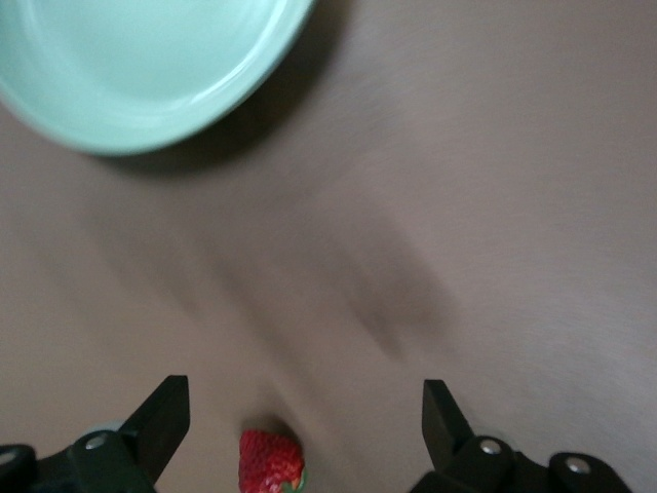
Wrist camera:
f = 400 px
Rotate the picture 90 degrees clockwise: which edge, bottom or top, is the pale mint-green plate at pixel (108, 76) now closer to? top
To tow the pale mint-green plate at pixel (108, 76) toward the nearer side edge of the picture, do you pull it left? yes
